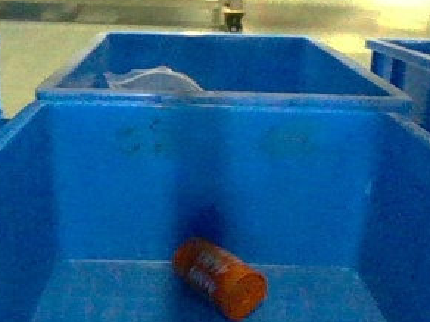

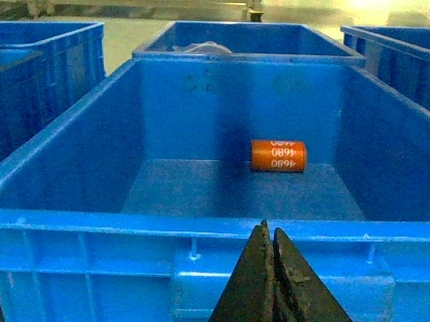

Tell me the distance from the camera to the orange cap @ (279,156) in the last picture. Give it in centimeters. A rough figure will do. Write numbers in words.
fifty-eight centimetres
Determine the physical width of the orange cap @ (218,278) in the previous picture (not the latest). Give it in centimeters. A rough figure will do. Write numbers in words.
four centimetres
